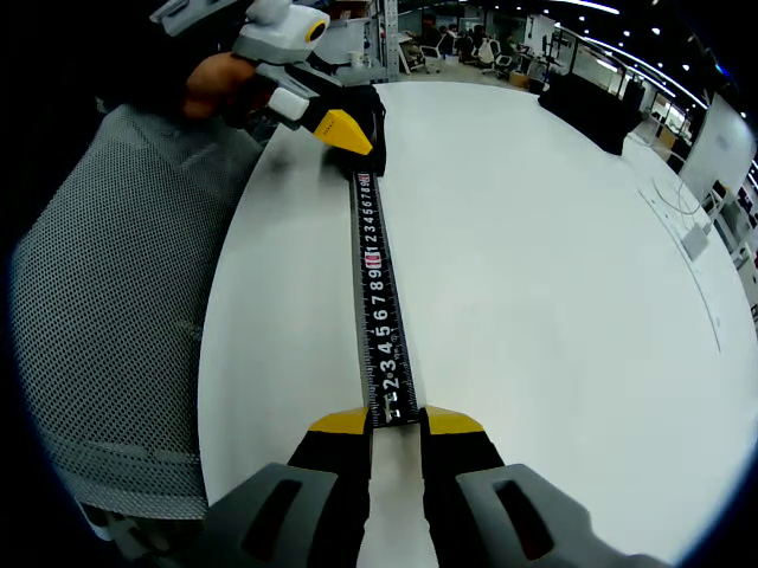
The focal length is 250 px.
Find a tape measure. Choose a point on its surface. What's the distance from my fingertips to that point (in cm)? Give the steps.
Where the fingertips would meet: pixel (395, 406), depth ≈ 12.5 cm
Tape measure: pixel (385, 366), depth ≈ 12.8 cm
Forward = object depth − fingertip depth = 12.8 − 12.5 = 0.3 cm
Right of the fingertips ≈ -0.5 cm
Down from the fingertips ≈ -2.3 cm
Distance = √(forward² + right² + down²) = √(0.3² + (-0.5)² + (-2.3)²) = 2.4 cm
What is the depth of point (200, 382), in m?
0.136
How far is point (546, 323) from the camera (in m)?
0.144
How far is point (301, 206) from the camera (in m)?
0.214
